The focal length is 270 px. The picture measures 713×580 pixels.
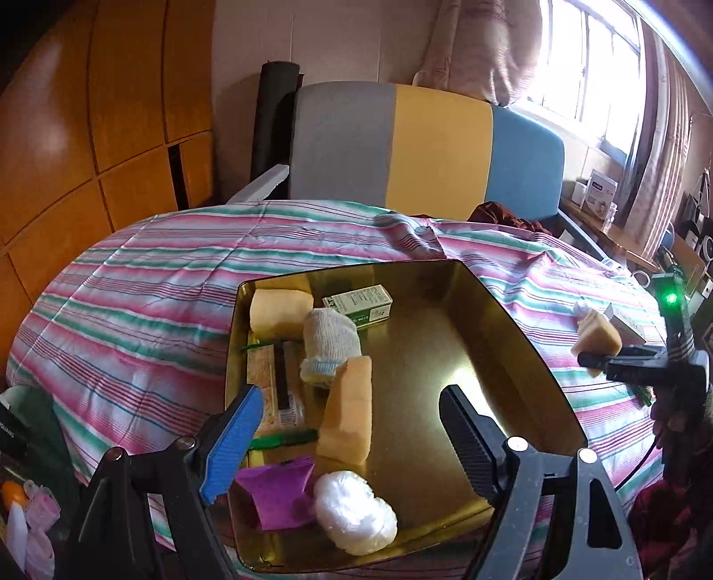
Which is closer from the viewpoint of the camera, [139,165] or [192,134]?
[139,165]

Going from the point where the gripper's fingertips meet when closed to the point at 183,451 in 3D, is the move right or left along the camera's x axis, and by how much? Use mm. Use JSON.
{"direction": "left", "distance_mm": 51}

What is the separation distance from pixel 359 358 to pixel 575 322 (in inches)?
15.92

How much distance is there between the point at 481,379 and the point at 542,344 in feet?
0.418

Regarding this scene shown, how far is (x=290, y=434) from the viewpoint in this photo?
195mm

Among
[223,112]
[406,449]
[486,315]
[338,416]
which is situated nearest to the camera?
[338,416]

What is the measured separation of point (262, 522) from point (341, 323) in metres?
0.179

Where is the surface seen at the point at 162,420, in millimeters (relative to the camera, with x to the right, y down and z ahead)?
(-181, 105, 204)

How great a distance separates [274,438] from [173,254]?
40.7cm

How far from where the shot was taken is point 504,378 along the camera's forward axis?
0.846ft

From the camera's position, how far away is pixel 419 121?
78.7 cm

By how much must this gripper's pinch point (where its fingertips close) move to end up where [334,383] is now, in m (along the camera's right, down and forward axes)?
(-0.010, 0.014, 0.049)

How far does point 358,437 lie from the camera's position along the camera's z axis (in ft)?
0.504

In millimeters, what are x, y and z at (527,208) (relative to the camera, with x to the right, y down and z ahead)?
(711, -411, 877)

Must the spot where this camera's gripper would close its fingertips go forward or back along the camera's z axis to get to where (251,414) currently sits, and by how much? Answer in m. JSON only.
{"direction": "back", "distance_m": 0.034}

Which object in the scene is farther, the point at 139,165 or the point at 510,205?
the point at 510,205

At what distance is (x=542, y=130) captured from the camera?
2.346 ft

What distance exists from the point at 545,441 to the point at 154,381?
16.09 inches

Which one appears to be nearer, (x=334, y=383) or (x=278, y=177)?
(x=334, y=383)

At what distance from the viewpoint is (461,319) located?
0.324 meters

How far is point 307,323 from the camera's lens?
0.248 metres

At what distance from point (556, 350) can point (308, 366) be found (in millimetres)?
323

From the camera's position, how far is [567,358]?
284 mm

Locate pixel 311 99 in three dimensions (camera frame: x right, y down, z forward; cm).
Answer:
(-14.6, -79.0, 79.5)

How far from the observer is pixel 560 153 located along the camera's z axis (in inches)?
29.30

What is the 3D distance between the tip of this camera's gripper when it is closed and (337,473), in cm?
7.6

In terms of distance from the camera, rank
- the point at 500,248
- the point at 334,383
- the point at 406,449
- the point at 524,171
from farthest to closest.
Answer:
the point at 524,171, the point at 500,248, the point at 406,449, the point at 334,383
